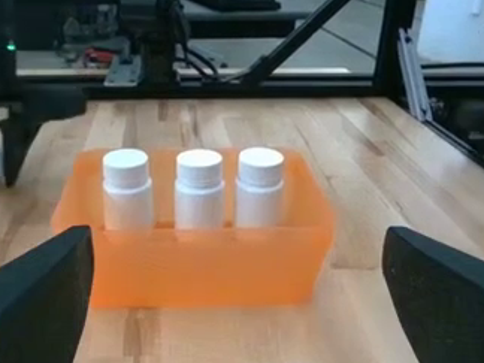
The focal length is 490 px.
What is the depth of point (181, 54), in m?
0.783
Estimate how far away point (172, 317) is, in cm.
34.3
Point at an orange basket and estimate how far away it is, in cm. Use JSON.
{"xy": [168, 268], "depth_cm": 32.7}
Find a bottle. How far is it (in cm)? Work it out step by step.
Location: (200, 185)
Edge pixels: (175, 189), (223, 189)
Size in pixels = 223 − 175 = 48 px
Physical size ≈ 3.7 cm
Distance = focal length × physical size / size in pixels = 490 × 3.7 / 48 = 37.8 cm
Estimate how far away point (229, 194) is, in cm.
42.2
